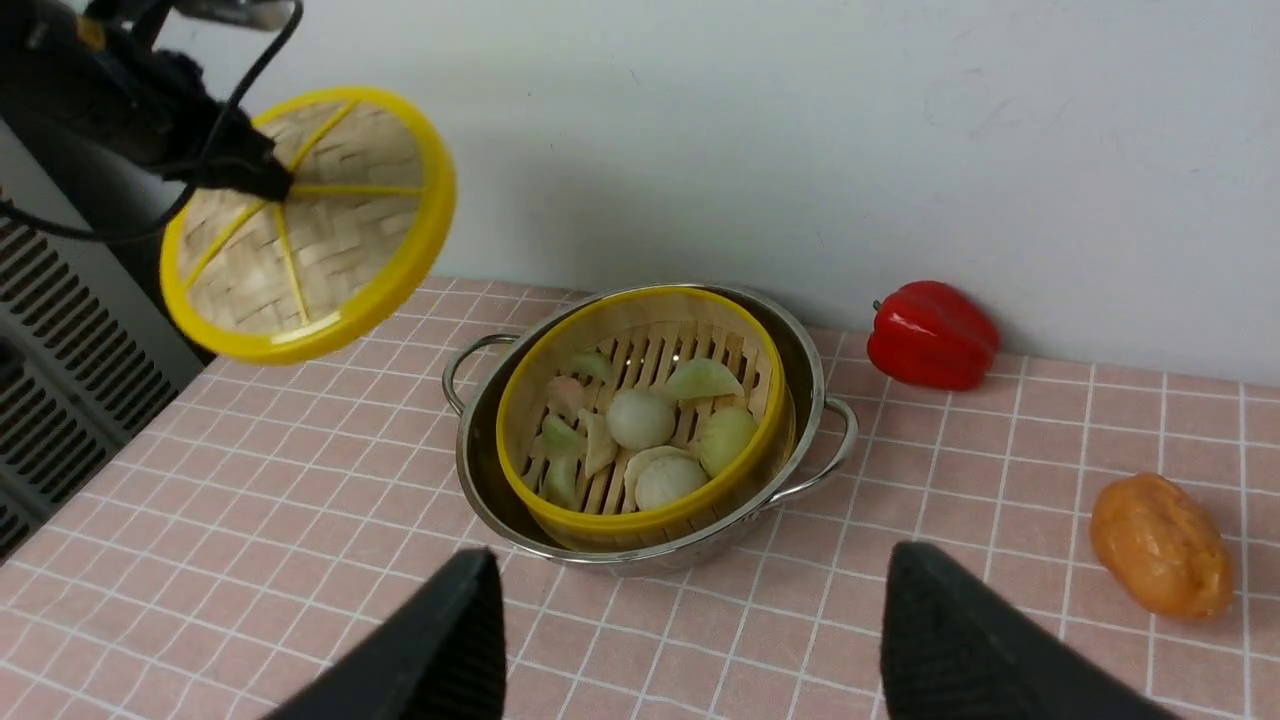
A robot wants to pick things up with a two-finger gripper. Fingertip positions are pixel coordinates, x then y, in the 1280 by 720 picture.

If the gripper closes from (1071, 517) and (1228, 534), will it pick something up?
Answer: Yes

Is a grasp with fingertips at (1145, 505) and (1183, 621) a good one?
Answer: No

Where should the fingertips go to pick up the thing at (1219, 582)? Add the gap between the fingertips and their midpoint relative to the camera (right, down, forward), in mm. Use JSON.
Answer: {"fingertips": [[1091, 566], [1237, 554]], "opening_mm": 79, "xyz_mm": [297, 109, 537]}

